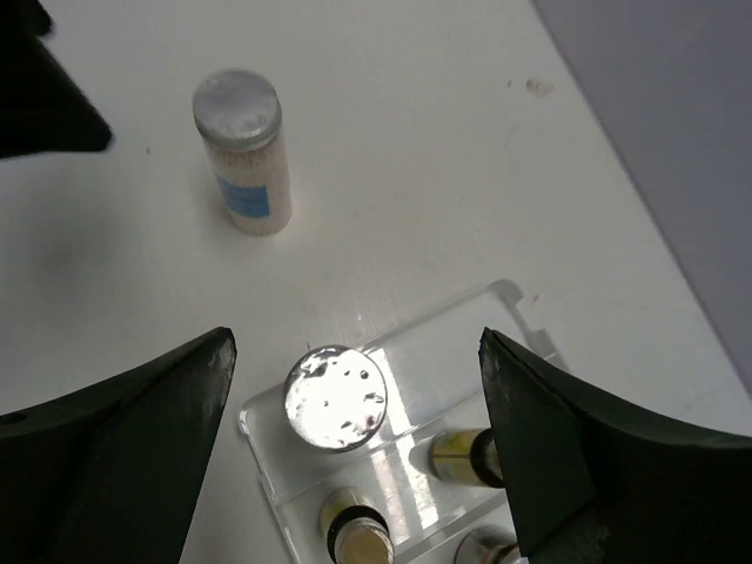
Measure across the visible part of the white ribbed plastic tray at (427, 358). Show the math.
True size ≈ 17.1 cm
Edges: (371, 342), (461, 531)
Apparent size = √((461 − 371)² + (531 − 342)²) = 209 px
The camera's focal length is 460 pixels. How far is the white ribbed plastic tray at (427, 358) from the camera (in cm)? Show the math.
Distance from the camera = focal length × true size ÷ apparent size = 460 × 17.1 ÷ 209 = 37.6 cm
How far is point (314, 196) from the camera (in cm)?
45.8
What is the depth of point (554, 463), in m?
0.092
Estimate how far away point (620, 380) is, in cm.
43.1
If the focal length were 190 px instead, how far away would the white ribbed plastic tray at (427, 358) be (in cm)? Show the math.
Distance from the camera = focal length × true size ÷ apparent size = 190 × 17.1 ÷ 209 = 15.5 cm
